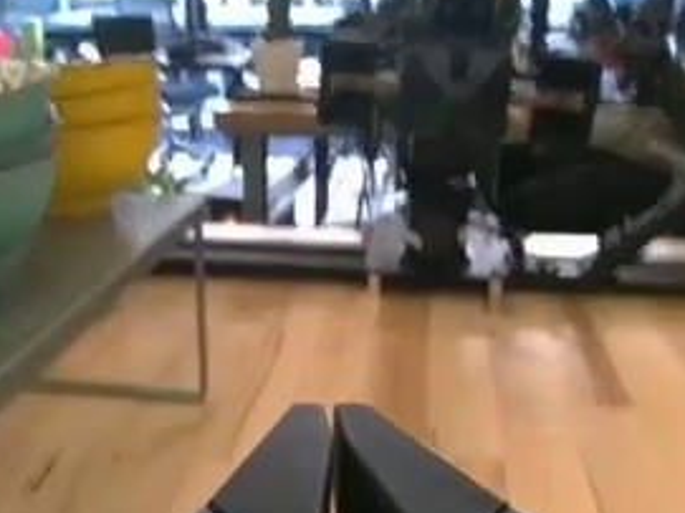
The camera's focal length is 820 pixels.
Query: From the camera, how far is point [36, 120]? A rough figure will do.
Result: It's 33 cm away.
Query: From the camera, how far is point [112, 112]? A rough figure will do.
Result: It's 42 cm away.
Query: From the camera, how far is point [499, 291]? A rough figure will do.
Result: It's 74 cm away.
